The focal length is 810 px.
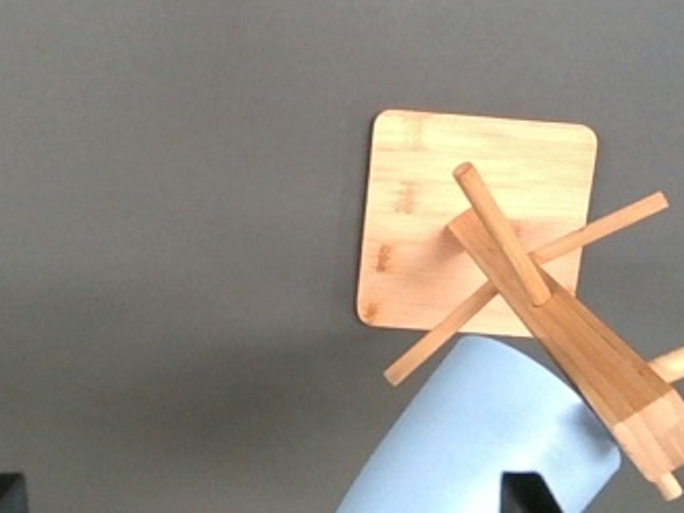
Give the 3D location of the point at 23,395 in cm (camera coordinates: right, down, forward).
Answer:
(-24.6, 10.8, 61.4)

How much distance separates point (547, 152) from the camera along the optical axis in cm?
57.9

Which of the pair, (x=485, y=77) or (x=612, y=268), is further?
(x=612, y=268)

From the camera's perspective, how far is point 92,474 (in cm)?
63.2

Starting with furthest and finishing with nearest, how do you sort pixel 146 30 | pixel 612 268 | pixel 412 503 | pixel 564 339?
pixel 612 268 → pixel 146 30 → pixel 564 339 → pixel 412 503

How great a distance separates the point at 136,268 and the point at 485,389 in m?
0.363

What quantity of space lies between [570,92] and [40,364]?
444 millimetres

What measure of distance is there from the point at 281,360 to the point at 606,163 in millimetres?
282

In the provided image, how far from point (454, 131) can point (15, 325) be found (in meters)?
0.357

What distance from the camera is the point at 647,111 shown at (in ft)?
1.925

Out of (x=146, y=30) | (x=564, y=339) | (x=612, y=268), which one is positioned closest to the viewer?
(x=564, y=339)

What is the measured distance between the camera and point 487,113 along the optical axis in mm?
581

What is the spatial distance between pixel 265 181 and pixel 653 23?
0.299 metres

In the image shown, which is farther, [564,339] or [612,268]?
[612,268]

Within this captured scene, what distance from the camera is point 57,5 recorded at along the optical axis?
0.549 metres

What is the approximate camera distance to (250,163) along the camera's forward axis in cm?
58.1

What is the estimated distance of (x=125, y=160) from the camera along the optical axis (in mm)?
577

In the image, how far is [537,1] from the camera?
0.565 m

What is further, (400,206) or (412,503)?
(400,206)

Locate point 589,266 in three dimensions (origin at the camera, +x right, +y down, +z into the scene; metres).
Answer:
(0.184, 0.007, 0.612)

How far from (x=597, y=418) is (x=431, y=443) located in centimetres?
5.9

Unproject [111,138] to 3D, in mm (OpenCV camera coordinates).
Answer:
(-168, -86, 573)

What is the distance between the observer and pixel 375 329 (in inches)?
24.23
